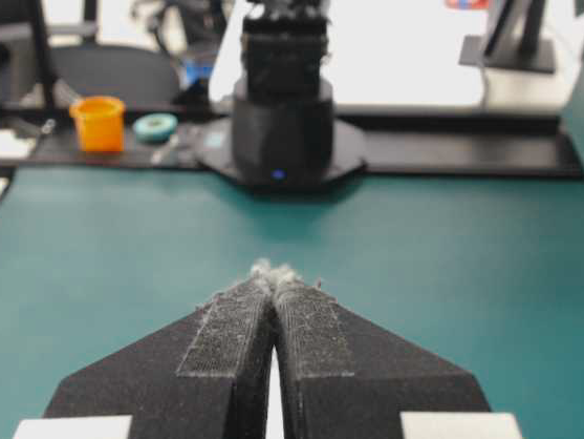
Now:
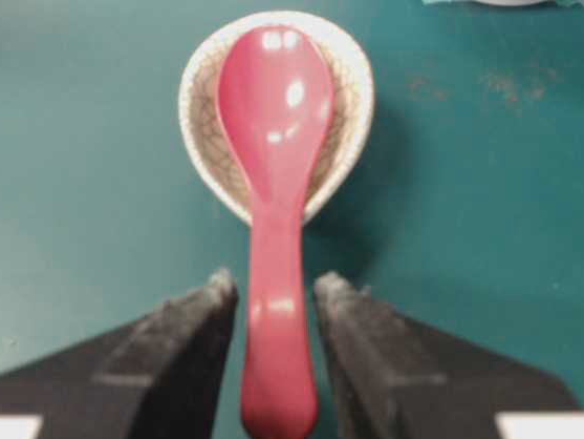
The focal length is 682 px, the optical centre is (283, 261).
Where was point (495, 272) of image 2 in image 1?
out of view
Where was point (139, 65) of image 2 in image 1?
out of view
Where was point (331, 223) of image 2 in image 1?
out of view
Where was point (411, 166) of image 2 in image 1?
out of view
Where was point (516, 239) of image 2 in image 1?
out of view
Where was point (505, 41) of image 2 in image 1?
out of view
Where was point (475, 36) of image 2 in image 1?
out of view
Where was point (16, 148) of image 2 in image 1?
out of view
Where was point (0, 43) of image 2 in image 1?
out of view
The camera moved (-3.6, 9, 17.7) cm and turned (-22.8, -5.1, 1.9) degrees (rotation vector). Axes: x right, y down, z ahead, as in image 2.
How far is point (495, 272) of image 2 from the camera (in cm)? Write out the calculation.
Same point in image 1: out of view, so can't triangulate
Depth ~ 21.9 cm
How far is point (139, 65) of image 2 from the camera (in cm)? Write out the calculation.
Same point in image 1: out of view, so can't triangulate
Depth ~ 28.3 cm
